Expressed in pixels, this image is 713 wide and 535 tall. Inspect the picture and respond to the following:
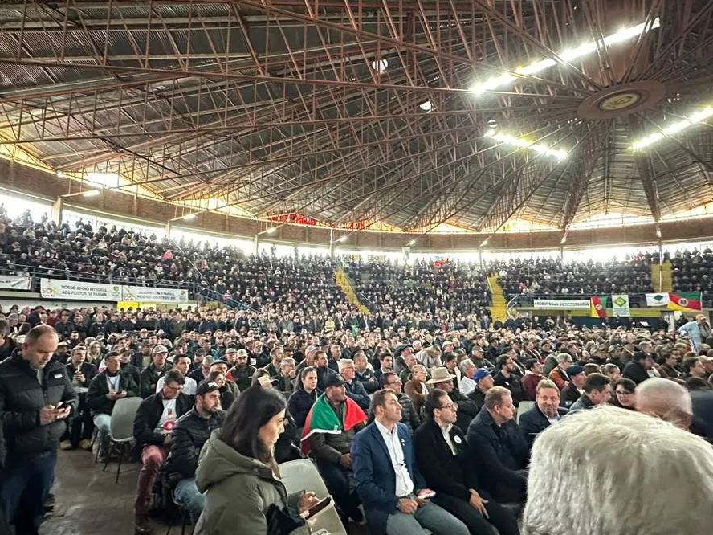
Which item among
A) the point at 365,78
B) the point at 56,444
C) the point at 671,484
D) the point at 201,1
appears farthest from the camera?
the point at 365,78

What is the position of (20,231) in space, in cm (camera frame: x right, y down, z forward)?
(-1306, -140, 1677)

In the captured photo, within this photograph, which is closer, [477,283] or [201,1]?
[201,1]

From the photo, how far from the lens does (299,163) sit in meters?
22.3

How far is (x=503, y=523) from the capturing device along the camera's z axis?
12.3 ft

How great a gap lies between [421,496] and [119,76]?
50.4 feet

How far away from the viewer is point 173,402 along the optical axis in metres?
5.18

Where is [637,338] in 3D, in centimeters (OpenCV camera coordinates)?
(891, 224, 1405)

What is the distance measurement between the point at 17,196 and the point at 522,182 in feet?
87.8

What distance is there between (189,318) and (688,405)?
1485 centimetres

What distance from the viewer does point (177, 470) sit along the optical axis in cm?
406

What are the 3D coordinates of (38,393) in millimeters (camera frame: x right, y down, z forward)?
(-2624, 1032, 3564)

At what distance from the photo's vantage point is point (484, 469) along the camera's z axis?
13.6 ft

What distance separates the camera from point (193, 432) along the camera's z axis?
4186 mm

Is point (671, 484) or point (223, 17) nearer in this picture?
point (671, 484)

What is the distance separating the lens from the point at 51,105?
16.3 meters

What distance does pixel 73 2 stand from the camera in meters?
10.9

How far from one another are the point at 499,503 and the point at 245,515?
289 centimetres

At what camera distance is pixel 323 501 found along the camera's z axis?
2.85m

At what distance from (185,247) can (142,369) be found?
60.0 feet

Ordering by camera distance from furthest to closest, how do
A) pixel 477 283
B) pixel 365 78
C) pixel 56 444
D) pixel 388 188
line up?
pixel 477 283
pixel 388 188
pixel 365 78
pixel 56 444

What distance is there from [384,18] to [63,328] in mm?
12195
